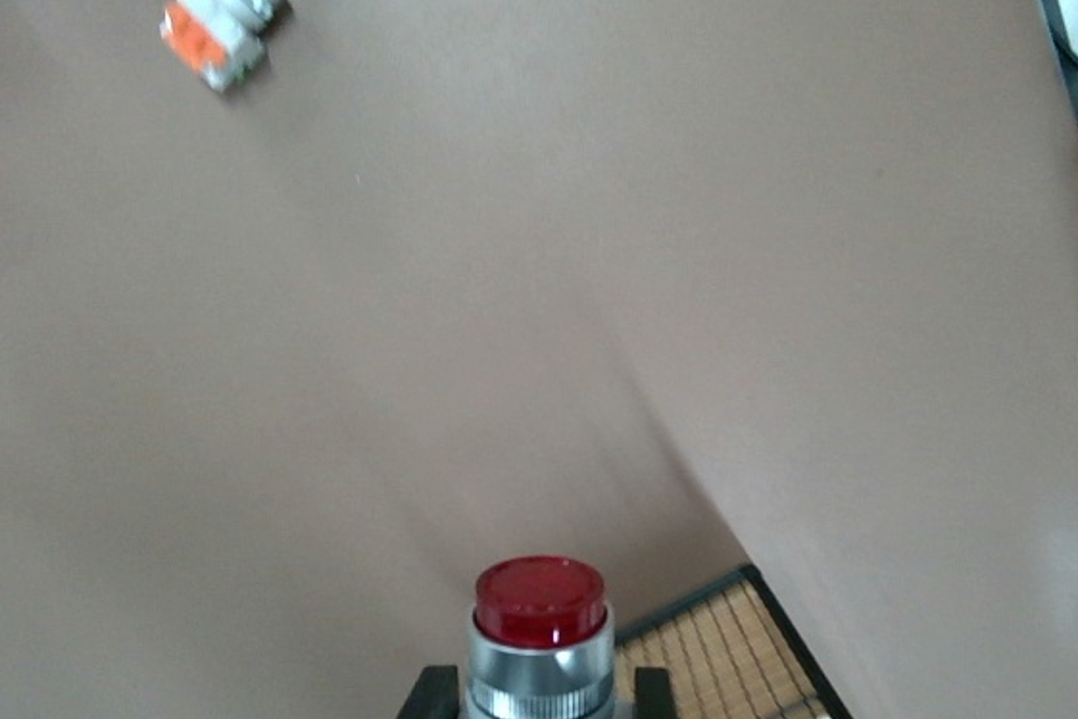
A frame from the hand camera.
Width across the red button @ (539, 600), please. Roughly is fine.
My estimate is 2cm.
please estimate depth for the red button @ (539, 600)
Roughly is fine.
Roughly 13cm from the viewpoint.
